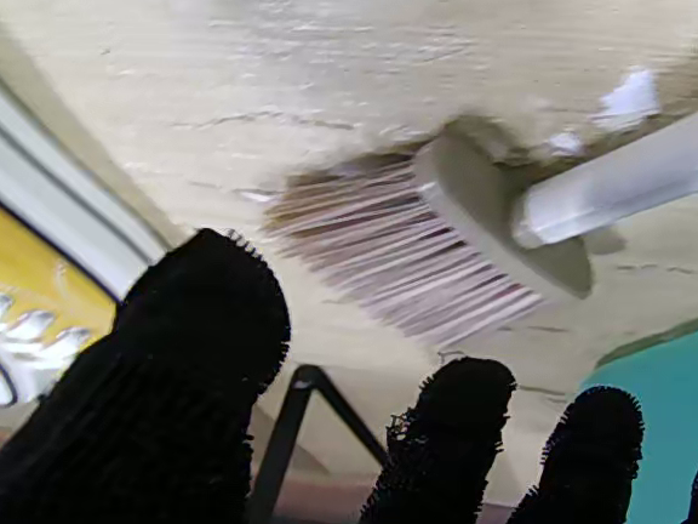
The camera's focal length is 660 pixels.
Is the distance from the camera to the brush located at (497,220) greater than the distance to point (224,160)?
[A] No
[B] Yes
A
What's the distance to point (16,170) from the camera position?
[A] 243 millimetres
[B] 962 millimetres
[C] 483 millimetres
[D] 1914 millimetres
A
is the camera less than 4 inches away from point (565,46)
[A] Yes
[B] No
B
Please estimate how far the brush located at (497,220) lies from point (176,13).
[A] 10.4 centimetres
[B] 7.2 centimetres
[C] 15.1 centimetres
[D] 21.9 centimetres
A
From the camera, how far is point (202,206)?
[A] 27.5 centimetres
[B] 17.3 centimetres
A
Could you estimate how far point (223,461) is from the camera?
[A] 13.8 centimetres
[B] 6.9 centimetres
B
